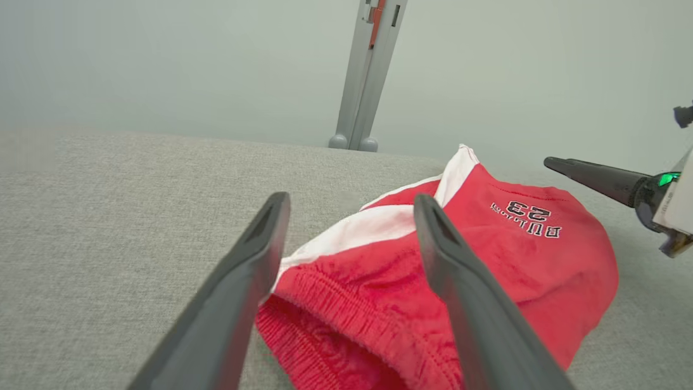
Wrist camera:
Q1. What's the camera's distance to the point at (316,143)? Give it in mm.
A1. About 673 millimeters from the camera.

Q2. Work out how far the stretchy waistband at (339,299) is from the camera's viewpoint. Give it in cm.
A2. About 14.9 centimeters.

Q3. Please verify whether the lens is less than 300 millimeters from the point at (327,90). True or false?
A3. false

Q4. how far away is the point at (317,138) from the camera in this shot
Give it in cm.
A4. 66.5 centimeters from the camera.

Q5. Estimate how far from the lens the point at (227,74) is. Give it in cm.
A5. 55.5 centimeters or so.

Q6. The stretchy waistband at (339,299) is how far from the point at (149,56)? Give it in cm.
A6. It's about 58.1 centimeters.

